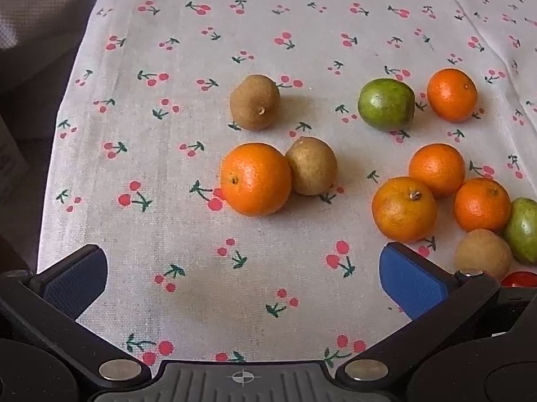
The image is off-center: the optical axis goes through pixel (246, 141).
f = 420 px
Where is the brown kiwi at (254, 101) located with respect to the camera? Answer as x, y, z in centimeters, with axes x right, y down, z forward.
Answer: (0.5, -2.3, 20.9)
